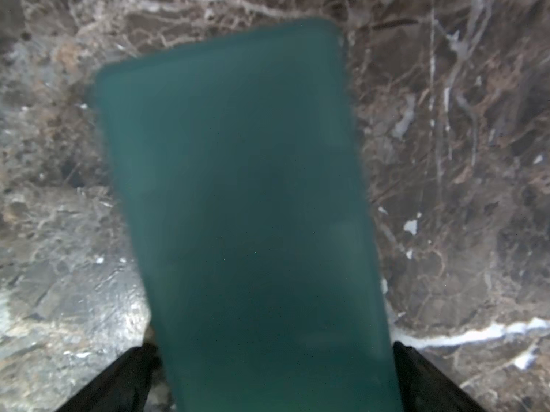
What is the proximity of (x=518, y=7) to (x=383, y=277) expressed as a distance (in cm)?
10.2

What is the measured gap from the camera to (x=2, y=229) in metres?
0.09

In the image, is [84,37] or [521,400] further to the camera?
[521,400]

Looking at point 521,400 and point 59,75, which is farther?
point 521,400

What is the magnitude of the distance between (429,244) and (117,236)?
0.12 metres

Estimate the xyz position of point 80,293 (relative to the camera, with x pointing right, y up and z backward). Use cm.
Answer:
(-7.3, -3.1, -8.9)

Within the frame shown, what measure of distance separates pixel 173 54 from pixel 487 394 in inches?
6.98

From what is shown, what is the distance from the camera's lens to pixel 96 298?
90 millimetres

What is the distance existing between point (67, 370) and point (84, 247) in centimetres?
4.7

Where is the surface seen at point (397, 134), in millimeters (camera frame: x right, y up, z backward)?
(45, 24, -93)

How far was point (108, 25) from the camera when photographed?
0.08m

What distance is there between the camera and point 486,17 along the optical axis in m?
0.09

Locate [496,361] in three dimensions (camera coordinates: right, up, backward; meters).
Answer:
(0.093, -0.061, -0.104)

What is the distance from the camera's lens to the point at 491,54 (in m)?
0.09

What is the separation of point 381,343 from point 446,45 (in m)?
0.10

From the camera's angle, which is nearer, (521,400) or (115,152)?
(115,152)

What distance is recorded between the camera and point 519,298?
0.10m

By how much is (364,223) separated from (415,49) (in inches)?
2.39

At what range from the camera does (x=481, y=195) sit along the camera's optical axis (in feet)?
0.32

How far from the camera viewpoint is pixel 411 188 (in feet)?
0.31

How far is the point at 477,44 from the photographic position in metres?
0.09
